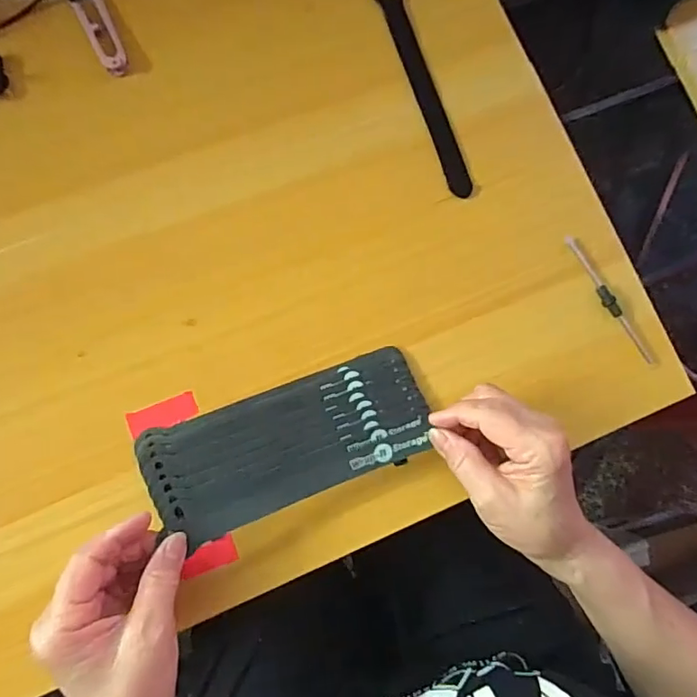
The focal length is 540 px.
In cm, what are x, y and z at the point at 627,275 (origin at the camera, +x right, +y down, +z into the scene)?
(22.0, -5.8, 42.6)

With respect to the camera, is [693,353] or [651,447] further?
[693,353]

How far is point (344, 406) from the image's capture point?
38.5cm

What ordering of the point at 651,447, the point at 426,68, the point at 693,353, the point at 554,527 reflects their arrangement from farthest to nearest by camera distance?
the point at 693,353
the point at 651,447
the point at 426,68
the point at 554,527

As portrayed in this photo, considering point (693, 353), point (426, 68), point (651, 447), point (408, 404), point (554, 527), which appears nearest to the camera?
point (554, 527)

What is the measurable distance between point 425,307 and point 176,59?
10.94 inches

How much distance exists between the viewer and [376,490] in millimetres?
389

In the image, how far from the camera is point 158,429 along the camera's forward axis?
1.234 ft

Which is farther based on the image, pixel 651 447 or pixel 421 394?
pixel 651 447

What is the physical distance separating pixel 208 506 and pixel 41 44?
1.224ft

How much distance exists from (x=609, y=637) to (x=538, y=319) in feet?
0.748

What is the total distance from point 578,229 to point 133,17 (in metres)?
0.388

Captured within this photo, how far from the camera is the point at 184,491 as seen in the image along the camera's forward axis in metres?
0.369

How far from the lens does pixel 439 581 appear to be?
0.472 meters

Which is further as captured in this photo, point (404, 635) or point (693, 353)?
point (693, 353)

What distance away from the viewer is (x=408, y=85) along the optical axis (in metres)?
0.432

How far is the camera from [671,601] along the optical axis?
34.6 centimetres

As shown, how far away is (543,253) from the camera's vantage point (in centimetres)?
42.3

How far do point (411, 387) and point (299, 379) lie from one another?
3.23 inches

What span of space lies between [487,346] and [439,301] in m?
0.051

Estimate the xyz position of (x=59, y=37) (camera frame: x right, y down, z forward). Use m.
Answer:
(-0.223, -0.240, 0.421)

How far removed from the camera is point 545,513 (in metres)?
0.314

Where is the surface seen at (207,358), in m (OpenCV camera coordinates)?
(-0.103, 0.007, 0.393)
